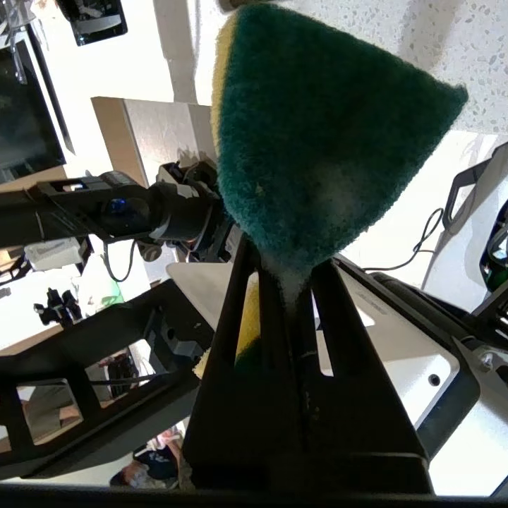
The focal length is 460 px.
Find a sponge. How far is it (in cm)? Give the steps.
Pixel: (331, 117)
Opposite edges: (257, 246), (356, 39)
Apparent size = √((356 − 257)² + (246 − 39)²) = 229 px
True size ≈ 4.7 cm
Distance = focal length × true size ÷ apparent size = 460 × 4.7 ÷ 229 = 9.4 cm
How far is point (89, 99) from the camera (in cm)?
117.5
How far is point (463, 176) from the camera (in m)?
1.041
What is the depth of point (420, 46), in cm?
29.9
